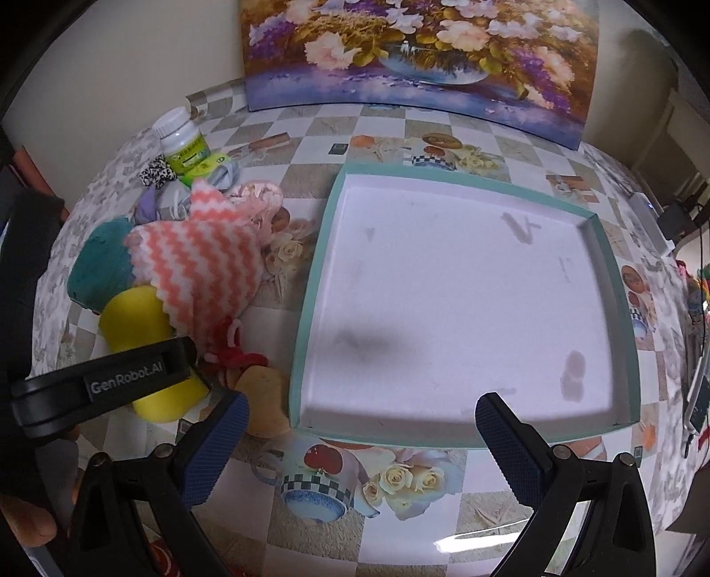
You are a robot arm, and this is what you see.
Along the viewing direction, how far away is the point at column 488, row 323, in millimetres? Roughly is fine. Return JSON.

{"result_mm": 197}

Along the viewing direction, how far away is the point at column 296, row 171, in millimetres? Roughly is fine. Return JSON.

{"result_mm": 276}

Along the viewing direction, how far away is the point at column 397, row 192, in millimetres? Roughly is fine. Return JSON.

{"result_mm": 249}

Along the viewing direction, how far away is the point at column 151, row 254, in millimetres? Roughly is fine. Return JSON.

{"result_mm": 146}

Along the viewing direction, how far away is the point at column 477, row 107, in millimetres? Roughly is fine. Return JSON.

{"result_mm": 309}

Along the viewing direction, how far away is the point at column 485, row 365, in millimetres? Roughly is fine. Return JSON.

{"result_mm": 185}

Compute the depth of the point at column 148, row 323 in camera coordinates. I need it in millimetres. Roughly is fine. Return JSON.

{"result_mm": 138}

